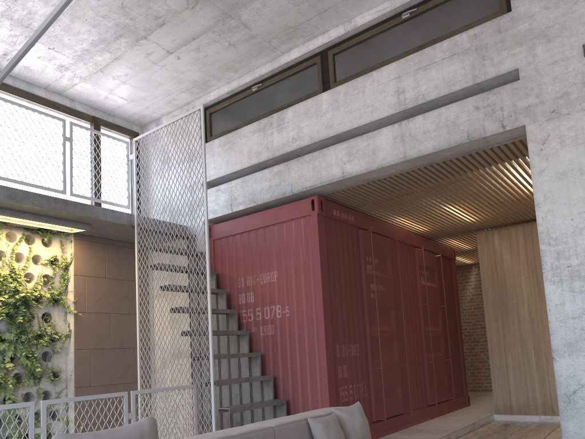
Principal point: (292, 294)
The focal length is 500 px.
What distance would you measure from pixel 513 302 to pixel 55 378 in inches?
276

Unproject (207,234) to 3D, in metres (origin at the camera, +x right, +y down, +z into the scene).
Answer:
(-0.96, -0.69, 5.69)

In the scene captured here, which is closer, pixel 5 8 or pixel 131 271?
pixel 5 8

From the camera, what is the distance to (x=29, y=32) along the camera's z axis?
5780 millimetres

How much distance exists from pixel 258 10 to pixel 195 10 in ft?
2.31

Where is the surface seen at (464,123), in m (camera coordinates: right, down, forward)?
(1.70, -1.70, 4.98)

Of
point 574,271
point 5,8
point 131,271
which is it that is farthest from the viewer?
point 131,271

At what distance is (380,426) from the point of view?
6.77 metres

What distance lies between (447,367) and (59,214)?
6.77 m

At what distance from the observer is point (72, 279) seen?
6.78 meters

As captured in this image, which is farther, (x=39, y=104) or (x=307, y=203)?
(x=39, y=104)

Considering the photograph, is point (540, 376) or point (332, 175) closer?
point (332, 175)

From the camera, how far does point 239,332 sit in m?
6.42

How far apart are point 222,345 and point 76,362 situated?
76.3 inches

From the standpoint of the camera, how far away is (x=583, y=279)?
426 cm

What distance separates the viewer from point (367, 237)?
7074 millimetres

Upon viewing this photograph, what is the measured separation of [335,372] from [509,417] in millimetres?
3793

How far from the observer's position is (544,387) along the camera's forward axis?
7920 millimetres

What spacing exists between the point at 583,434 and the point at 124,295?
235 inches

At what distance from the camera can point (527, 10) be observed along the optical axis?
4.68 meters

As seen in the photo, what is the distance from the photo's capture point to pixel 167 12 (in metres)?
5.57

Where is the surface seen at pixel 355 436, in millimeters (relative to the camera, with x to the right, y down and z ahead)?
(498, 1129, 3985)

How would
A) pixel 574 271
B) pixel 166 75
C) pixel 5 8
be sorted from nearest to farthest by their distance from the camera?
pixel 574 271, pixel 5 8, pixel 166 75
